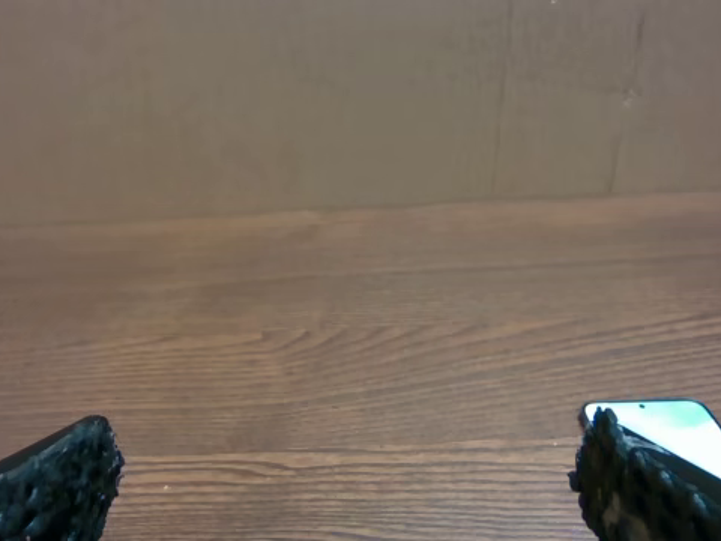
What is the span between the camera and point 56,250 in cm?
58.5

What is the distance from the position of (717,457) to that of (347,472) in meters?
0.20

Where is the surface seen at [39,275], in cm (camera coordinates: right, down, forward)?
(-35.2, 0.6, 53.0)

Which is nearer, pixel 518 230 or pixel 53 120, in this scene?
pixel 518 230

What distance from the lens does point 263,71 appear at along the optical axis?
0.56m

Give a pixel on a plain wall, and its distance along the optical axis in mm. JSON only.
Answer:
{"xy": [328, 105], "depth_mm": 574}

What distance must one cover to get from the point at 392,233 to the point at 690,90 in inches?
14.95

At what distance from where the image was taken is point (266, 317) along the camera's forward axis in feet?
1.41

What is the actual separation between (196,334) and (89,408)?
0.320ft

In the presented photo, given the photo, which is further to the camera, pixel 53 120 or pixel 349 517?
pixel 53 120

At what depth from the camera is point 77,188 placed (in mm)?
629

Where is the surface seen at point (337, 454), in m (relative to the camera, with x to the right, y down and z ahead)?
(-0.014, 0.112, 0.295)

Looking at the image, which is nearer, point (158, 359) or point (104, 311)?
point (158, 359)

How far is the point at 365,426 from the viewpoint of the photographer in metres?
0.31

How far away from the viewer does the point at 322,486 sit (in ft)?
0.91

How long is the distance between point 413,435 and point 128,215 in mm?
512

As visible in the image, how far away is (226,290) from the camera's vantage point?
1.548ft

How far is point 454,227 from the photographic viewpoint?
0.56 meters
